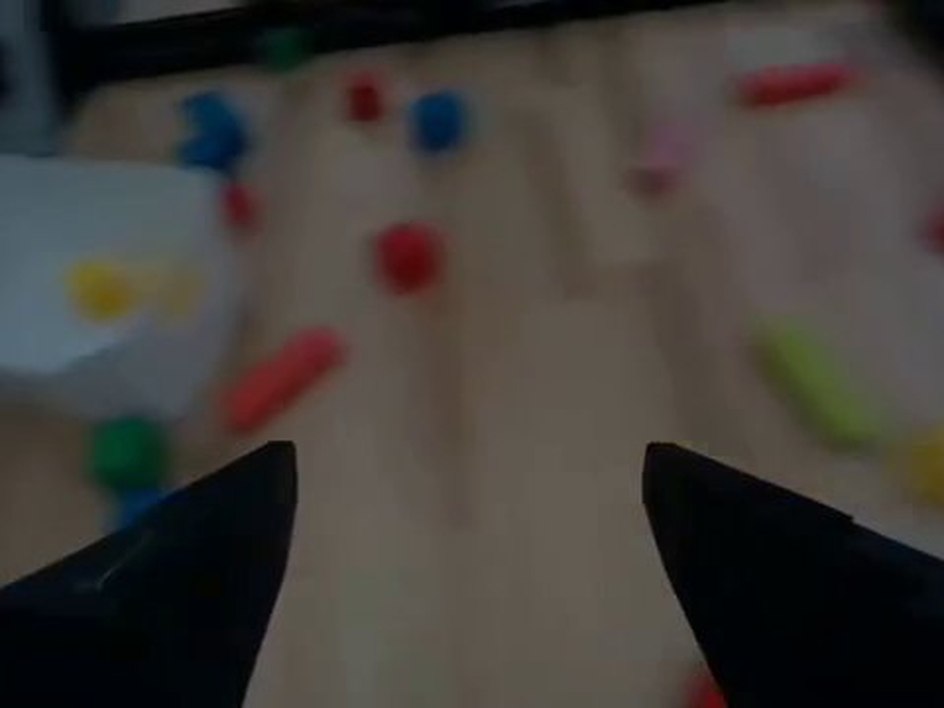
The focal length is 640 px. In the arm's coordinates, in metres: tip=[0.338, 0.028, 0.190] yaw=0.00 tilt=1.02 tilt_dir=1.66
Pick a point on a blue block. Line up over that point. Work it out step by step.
Blue block: at (437, 111)
Spot straight below the gripper: (510, 691)
Gap right in the image: about -0.019 m
Gap up in the image: about 0.379 m
Image right, in the arm's axes = (cos(yaw), sin(yaw)) = (cos(0.00), sin(0.00)) = (1.000, 0.000)
Image up, in the arm's axes = (-sin(yaw), cos(yaw)) = (0.000, 1.000)
Move = gap right * image right + gap up * image up = -0.019 * (1.000, 0.000) + 0.379 * (0.000, 1.000) = (-0.019, 0.379) m
Target = tip + move = (0.338, 0.028) + (-0.019, 0.379) = (0.319, 0.407) m
Length of the move = sqrt((-0.019)^2 + 0.379^2) = 0.379 m
Already lined up (within 0.02 m)? 0.379 >= 0.02, so no
